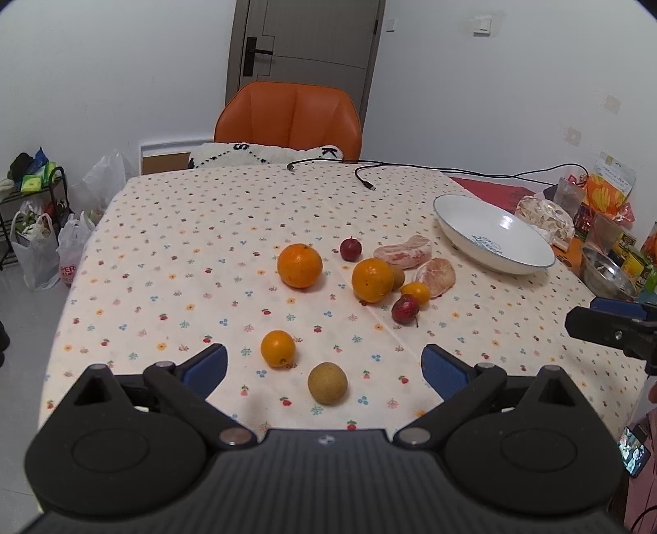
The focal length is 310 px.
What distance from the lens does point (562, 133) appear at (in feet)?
2.36

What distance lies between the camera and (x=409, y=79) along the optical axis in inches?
53.39

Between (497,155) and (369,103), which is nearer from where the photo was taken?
(497,155)

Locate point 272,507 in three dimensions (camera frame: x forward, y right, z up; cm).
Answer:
(4.0, -0.9, -3.9)

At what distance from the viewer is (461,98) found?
1.09 meters

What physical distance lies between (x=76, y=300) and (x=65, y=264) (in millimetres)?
1282

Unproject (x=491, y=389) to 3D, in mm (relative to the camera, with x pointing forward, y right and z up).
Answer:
(76, 49, -34)

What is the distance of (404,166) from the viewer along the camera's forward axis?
702 mm

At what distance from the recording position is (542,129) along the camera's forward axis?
2.586 feet

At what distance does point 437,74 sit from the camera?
46.04 inches

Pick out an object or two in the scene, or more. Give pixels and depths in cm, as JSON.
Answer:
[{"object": "tablecloth", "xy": [185, 247], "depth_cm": 31.4}]

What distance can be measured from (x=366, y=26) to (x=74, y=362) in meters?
2.07

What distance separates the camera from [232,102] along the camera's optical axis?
862 mm

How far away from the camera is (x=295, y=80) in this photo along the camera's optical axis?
4.953 feet

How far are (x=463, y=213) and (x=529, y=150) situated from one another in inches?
29.13

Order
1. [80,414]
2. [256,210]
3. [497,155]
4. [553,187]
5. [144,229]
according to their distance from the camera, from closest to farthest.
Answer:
[80,414] → [144,229] → [256,210] → [553,187] → [497,155]

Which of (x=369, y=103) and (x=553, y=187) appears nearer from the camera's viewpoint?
(x=553, y=187)

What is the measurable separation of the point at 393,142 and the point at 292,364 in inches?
65.09
